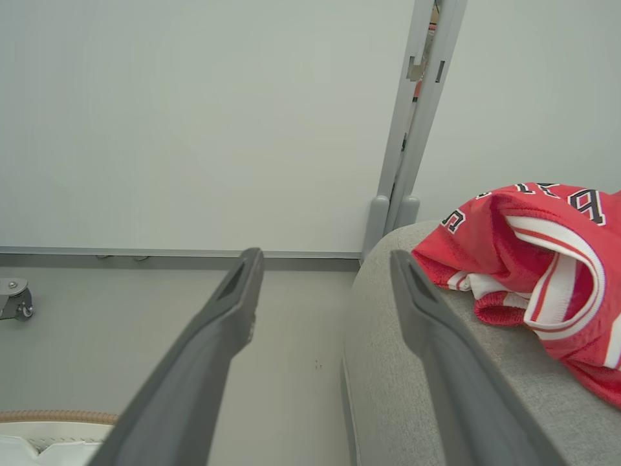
lens-to-point (513, 162) distance = 0.66 m
lens-to-point (398, 444) distance = 0.27 m
lens-to-point (64, 76) distance = 0.52 m
lens-to-point (466, 66) distance = 0.55 m
lens-to-point (326, 435) distance = 0.51 m
lens-to-point (279, 191) distance = 0.66 m
distance from camera to point (234, 326) = 0.09 m
line length point (279, 191) to point (513, 162) = 0.49 m
